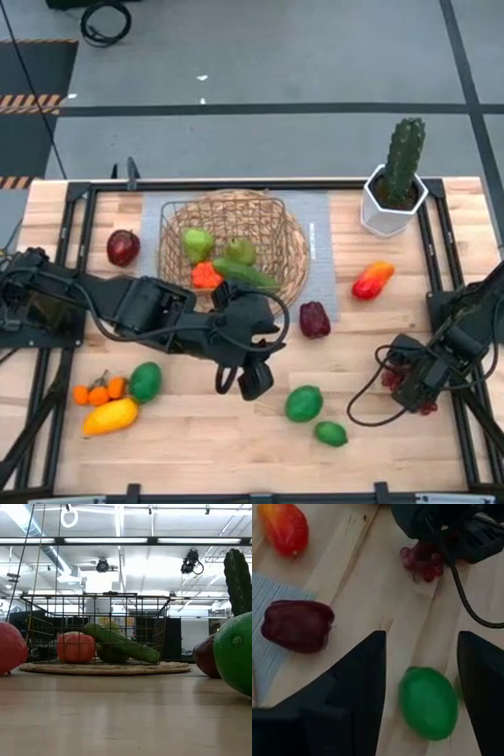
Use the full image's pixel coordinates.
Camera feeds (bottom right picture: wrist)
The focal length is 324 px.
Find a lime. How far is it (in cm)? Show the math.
Pixel: (426, 702)
Edges: (428, 667), (428, 740)
Size in the image = 740 - 667 = 73 px
Actual size: about 8.2 cm
Distance = focal length * actual size / size in the image = 324 * 8.2 / 73 = 36.4 cm
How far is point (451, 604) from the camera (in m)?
0.514
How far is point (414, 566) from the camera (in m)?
0.513
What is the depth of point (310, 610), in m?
0.396
